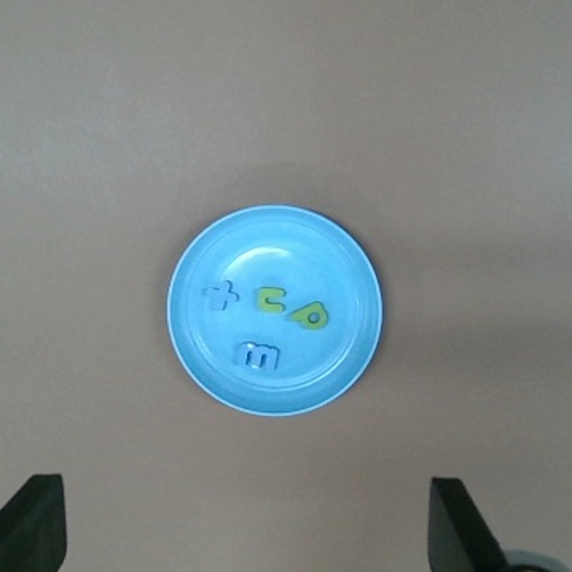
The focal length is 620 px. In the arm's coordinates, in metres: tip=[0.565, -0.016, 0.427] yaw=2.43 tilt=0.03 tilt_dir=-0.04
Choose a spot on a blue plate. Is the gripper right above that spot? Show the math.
Blue plate: at (274, 305)
Where the gripper would land: (286, 296)
Offset right in the image ≈ -0.011 m
Offset up in the image ≈ -0.008 m
Image right, in the arm's axes = (cos(yaw), sin(yaw)) = (cos(2.43), sin(2.43)) = (-0.757, 0.653)
Image up, in the arm's axes = (-sin(yaw), cos(yaw)) = (-0.653, -0.757)
Move = offset right × image right + offset up × image up = -0.011 × (-0.757, 0.653) + (-0.008) × (-0.653, -0.757) = (0.014, -0.001) m
New position = tip + move = (0.565, -0.016) + (0.014, -0.001) = (0.579, -0.017) m
Length of the move = √(0.014² + (-0.001)²) = 0.014 m
Lined up (within 0.02 m)? 0.014 < 0.02, so yes
